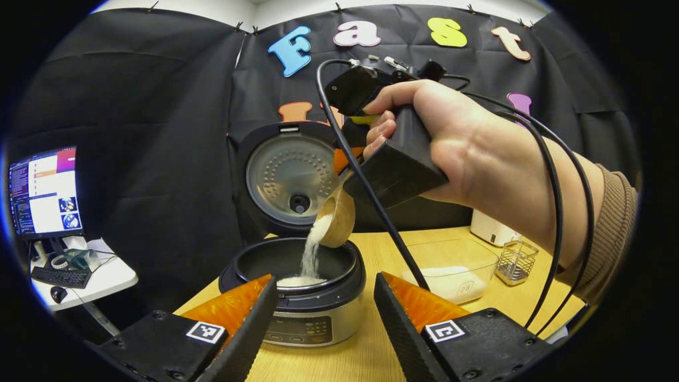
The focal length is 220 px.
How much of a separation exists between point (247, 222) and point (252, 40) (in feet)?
3.672

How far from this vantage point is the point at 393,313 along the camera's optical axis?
3.71 inches

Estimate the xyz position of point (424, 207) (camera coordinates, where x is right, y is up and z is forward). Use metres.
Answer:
(0.326, -0.072, 0.769)

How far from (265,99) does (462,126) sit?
0.933 metres

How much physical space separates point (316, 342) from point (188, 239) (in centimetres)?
80.6

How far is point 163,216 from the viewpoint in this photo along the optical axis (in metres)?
0.641

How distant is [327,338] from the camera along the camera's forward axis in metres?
0.213

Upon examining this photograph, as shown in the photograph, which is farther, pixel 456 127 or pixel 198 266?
pixel 198 266

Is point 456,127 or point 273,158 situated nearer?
point 456,127

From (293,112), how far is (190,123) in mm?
465

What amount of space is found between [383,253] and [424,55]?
0.868 m

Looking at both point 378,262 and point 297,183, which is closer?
point 297,183

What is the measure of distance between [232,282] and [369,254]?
47.2 centimetres

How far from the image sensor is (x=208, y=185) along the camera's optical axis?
0.798m

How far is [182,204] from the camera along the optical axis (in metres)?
0.708

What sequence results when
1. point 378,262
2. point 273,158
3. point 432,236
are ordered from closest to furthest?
point 273,158
point 378,262
point 432,236

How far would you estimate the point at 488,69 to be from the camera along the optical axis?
0.567 metres

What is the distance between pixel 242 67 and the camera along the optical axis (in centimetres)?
82.7

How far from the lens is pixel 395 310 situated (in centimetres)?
9.2

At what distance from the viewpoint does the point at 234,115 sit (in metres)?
0.837

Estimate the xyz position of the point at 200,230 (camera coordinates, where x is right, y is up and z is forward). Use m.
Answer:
(-0.606, -0.201, 0.768)

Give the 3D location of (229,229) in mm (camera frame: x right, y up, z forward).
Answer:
(-511, -206, 881)

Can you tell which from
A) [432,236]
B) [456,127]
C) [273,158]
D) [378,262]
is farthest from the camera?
[432,236]
